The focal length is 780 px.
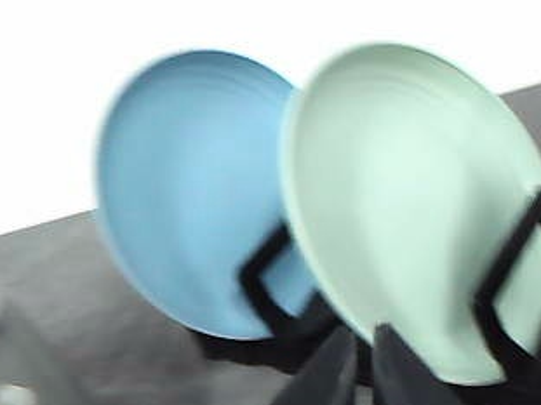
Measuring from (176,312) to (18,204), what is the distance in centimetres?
48.0

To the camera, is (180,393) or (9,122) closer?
(180,393)

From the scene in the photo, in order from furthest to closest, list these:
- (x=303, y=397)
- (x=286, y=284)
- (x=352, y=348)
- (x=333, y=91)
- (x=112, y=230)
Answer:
(x=286, y=284) > (x=112, y=230) > (x=333, y=91) > (x=352, y=348) > (x=303, y=397)

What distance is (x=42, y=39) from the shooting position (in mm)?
813

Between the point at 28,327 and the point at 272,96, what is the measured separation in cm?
23.0

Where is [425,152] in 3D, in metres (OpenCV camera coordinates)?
(0.093, -0.030, 0.466)

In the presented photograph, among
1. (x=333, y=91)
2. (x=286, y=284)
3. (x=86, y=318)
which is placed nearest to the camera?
(x=333, y=91)

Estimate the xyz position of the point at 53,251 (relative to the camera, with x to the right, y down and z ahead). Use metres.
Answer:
(-0.219, 0.049, 0.837)

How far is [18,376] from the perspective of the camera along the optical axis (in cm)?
41.3

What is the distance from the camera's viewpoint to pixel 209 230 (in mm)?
539

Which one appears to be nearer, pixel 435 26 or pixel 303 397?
pixel 303 397

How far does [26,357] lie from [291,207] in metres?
0.162

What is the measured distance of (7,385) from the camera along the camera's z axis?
403mm

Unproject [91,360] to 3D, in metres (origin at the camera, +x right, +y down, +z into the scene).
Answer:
(-0.134, 0.119, 0.625)

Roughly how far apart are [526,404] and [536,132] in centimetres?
31.1

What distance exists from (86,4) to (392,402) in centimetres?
74.6

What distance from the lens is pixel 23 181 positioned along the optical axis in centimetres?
89.9

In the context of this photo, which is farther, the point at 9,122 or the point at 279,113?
the point at 9,122

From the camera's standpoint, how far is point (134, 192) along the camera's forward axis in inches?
19.95

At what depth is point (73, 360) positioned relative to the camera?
63.5 cm

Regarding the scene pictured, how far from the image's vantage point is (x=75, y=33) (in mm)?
803

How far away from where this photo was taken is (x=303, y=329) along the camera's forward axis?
1.675 feet

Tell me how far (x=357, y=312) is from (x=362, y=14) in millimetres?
423
